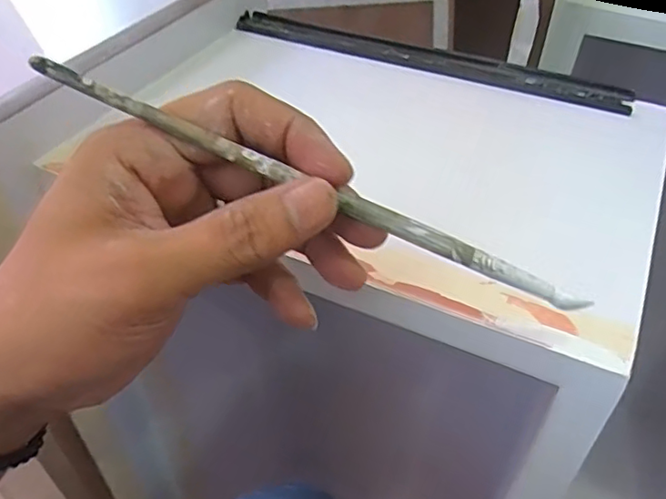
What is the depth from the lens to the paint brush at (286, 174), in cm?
20.5
